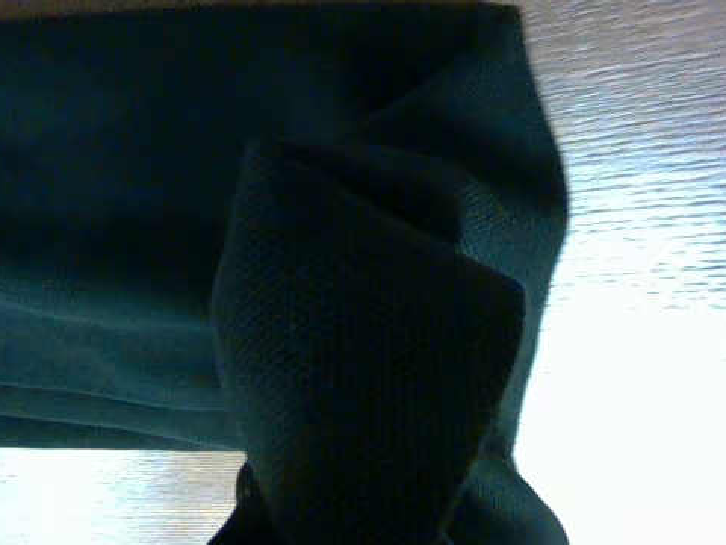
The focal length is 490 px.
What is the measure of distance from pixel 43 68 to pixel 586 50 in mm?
138

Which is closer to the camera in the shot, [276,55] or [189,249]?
[276,55]

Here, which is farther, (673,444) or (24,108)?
(673,444)

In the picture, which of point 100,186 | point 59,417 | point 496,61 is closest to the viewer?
point 496,61

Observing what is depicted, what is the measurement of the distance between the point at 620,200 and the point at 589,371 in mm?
60

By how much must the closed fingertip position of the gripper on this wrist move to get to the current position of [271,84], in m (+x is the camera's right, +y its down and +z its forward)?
(-0.017, -0.083, 0.031)

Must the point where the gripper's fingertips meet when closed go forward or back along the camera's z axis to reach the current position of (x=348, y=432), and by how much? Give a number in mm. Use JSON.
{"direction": "back", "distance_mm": 33}

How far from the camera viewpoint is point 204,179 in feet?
0.448

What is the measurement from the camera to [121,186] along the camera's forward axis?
0.140m

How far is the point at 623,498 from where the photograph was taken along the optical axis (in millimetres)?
197

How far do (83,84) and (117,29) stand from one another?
0.057 feet

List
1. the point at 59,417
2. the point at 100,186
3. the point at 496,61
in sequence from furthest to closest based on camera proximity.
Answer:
the point at 59,417
the point at 100,186
the point at 496,61

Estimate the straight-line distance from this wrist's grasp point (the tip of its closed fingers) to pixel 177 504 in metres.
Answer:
0.158

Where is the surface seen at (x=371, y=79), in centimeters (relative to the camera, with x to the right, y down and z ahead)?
(0.2, -4.9, 12.5)

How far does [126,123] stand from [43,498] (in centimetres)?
19.0

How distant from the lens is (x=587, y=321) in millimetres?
159

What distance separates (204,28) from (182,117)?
0.024 m

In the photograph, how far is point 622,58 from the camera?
122 mm

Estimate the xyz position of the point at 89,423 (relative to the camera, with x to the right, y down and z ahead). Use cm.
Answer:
(-10.6, 5.8, 18.3)

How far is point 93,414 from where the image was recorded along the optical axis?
0.180 m

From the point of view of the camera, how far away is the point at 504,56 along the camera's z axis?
0.119 meters

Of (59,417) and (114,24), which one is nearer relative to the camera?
(114,24)

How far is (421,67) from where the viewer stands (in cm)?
12.2

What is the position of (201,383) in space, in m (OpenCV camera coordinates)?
(-0.055, 0.038, 0.164)

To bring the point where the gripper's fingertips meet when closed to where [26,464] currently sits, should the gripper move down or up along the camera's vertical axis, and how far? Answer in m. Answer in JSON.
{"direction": "down", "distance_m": 0.050}

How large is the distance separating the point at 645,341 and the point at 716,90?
0.076 metres

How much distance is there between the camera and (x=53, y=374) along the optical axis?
0.555 feet
